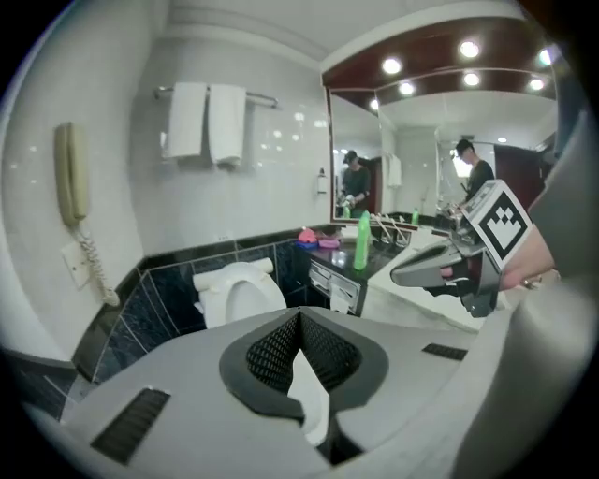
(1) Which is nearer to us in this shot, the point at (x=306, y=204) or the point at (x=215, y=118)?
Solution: point at (x=215, y=118)
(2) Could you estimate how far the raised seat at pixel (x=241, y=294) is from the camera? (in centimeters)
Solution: 56.0
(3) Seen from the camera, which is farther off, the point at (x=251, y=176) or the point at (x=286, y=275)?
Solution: point at (x=286, y=275)
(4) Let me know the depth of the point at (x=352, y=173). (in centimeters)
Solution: 104.3
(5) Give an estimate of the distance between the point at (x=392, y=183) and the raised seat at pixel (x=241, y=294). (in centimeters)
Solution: 199.5
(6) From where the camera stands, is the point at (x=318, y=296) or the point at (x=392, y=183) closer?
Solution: point at (x=318, y=296)
